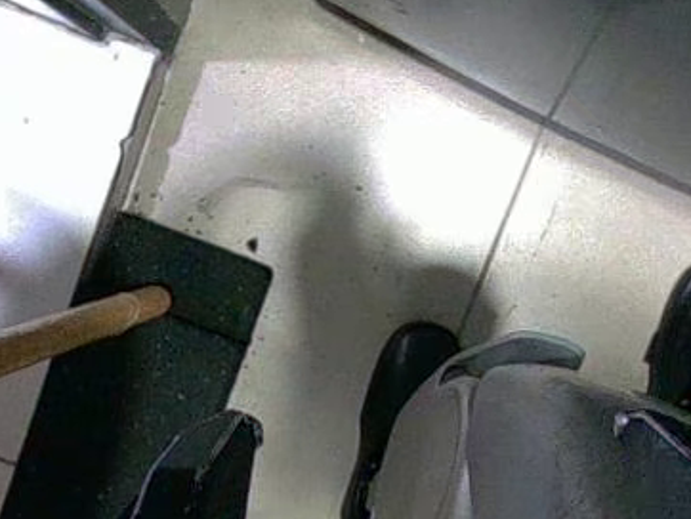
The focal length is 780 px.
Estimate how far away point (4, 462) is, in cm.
59.4
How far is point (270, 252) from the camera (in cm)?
60.7
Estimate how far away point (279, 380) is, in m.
0.620
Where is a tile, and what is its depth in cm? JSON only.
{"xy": [319, 153], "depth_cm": 59.9}
